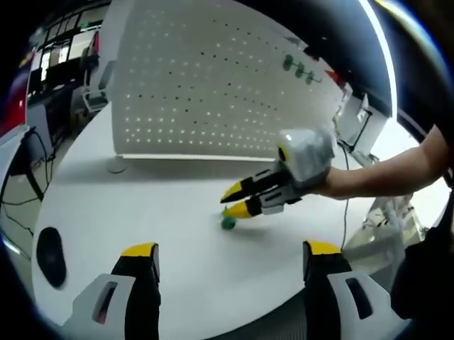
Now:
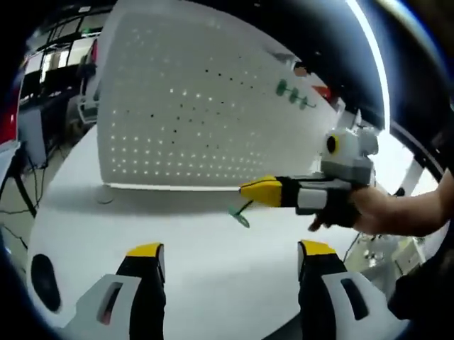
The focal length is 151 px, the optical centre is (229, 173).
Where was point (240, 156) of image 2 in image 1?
[250, 126]
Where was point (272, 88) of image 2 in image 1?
[278, 63]
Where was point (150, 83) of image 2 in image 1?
[165, 57]
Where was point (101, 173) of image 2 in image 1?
[114, 144]
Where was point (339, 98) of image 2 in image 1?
[346, 83]
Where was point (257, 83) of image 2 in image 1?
[265, 57]
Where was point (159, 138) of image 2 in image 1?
[173, 106]
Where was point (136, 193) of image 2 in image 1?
[149, 162]
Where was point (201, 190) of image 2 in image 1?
[212, 159]
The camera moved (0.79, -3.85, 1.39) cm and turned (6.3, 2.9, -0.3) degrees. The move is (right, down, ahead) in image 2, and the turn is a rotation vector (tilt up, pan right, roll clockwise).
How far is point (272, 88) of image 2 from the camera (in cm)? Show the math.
Match in image 1: (278, 63)
Lens distortion: too large to triangulate
Depth ≈ 29.5 cm
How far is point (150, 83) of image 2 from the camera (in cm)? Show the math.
Match in image 1: (165, 57)
Lens distortion: too large to triangulate
Depth ≈ 20.0 cm
